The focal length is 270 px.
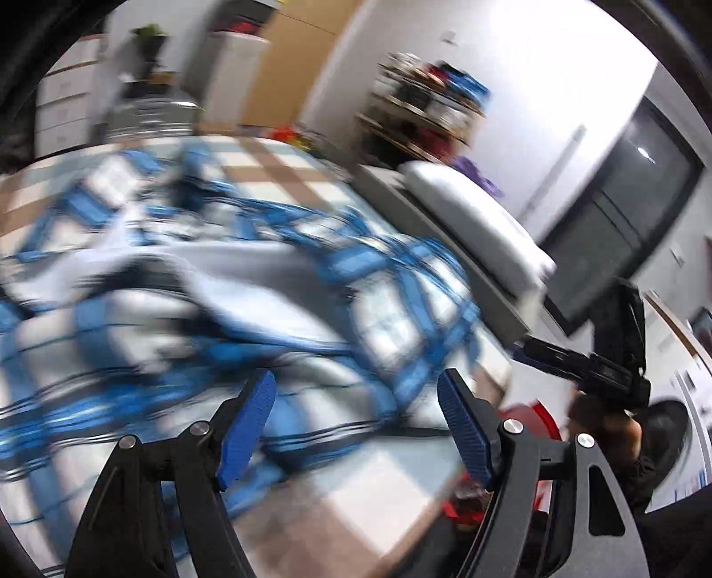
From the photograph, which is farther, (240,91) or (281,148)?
(240,91)

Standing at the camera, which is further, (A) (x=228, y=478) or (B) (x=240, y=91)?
(B) (x=240, y=91)

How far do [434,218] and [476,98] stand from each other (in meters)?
1.023

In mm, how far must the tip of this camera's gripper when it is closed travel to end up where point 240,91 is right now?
1662

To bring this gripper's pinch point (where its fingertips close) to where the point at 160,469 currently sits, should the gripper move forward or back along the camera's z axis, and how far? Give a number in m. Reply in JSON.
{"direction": "back", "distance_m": 0.080}

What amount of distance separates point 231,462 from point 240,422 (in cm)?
1.4

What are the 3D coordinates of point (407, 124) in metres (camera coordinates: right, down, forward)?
(0.251, -0.932, 1.179)

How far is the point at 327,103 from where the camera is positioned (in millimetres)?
1825

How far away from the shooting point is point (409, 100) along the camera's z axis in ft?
3.531

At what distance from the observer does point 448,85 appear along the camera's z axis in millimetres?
922

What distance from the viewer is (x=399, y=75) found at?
1.049 metres

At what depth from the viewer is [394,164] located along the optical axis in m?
1.348

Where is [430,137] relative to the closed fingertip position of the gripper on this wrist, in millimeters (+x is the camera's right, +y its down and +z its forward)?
(348, -842, 980)

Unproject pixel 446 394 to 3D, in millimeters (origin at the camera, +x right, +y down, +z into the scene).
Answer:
(34, 35, 99)

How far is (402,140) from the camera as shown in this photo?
1.197m

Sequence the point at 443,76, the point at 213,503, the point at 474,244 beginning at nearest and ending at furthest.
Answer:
the point at 213,503 < the point at 474,244 < the point at 443,76

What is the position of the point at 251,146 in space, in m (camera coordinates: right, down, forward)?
(-0.202, -0.298, 0.425)

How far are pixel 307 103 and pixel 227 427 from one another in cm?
245.3

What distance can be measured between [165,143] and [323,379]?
1.533 ft

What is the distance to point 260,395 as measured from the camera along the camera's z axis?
0.090m

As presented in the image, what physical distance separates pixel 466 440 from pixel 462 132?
54.14 inches

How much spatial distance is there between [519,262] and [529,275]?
0.078ft

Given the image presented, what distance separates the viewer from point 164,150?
0.294 metres

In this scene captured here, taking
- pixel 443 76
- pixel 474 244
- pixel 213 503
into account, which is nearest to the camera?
pixel 213 503

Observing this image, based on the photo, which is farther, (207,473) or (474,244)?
(474,244)

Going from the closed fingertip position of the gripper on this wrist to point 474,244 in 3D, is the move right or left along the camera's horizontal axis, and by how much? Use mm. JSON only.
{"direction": "right", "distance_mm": 176}

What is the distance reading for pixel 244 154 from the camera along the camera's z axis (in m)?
0.390
